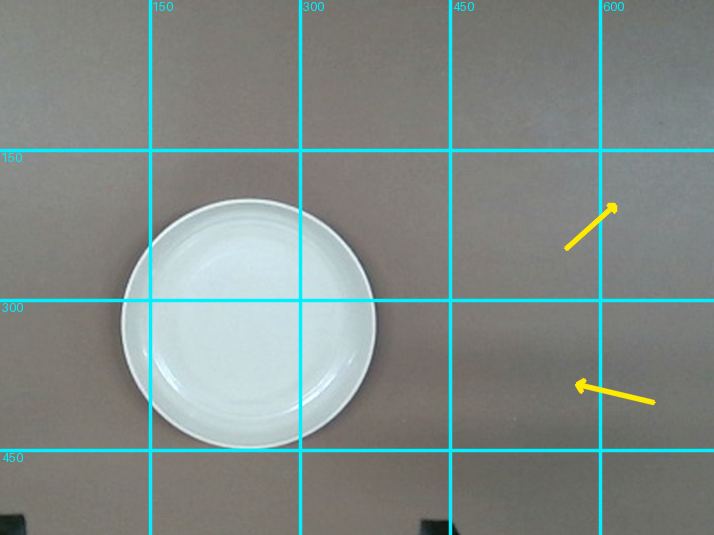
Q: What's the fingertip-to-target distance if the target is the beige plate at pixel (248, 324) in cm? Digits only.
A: 37.6
